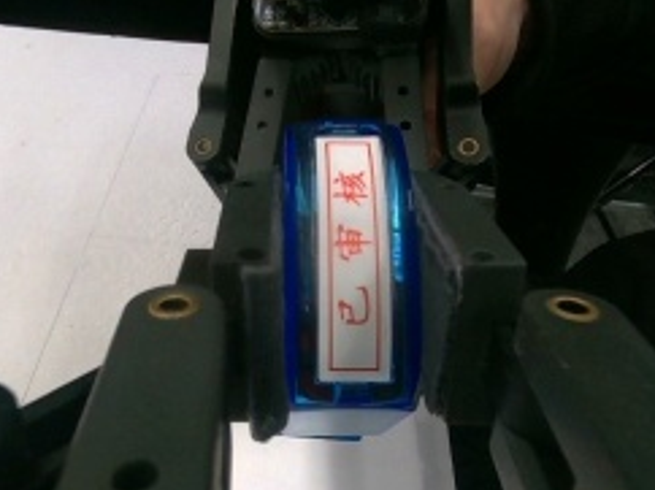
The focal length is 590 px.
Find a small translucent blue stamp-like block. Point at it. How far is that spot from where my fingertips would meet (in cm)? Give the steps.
Where the fingertips would meet: pixel (326, 250), depth ≈ 10.8 cm
Small translucent blue stamp-like block: pixel (350, 215), depth ≈ 11.1 cm
Ahead = object depth - fingertip depth = 11.1 - 10.8 = 0.3 cm
Right of the fingertips ≈ 0.5 cm
Down from the fingertips ≈ -0.7 cm
Distance = sqrt(ahead^2 + right^2 + down^2) = sqrt(0.3^2 + 0.5^2 + (-0.7)^2) = 0.9 cm
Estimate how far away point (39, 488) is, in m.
0.068
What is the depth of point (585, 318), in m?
0.078
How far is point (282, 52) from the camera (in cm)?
16.9
